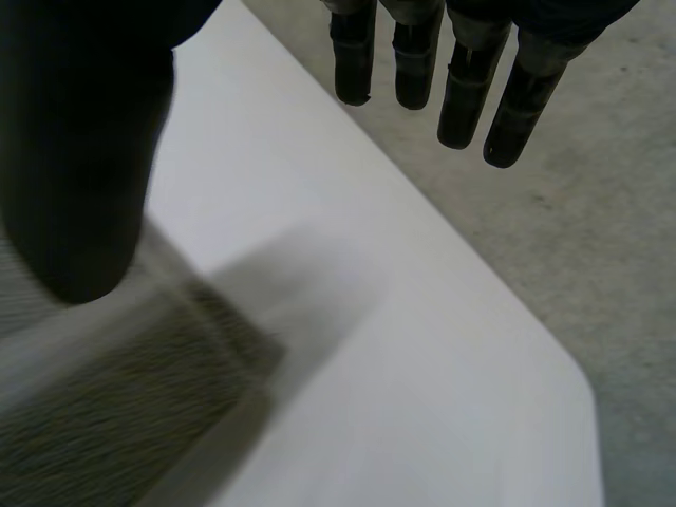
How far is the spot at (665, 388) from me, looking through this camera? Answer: Around 21.1 inches.
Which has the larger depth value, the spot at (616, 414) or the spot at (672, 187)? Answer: The spot at (616, 414).
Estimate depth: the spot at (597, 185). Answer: Around 19.6 inches.
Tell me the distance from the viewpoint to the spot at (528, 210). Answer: Around 21.4 inches.
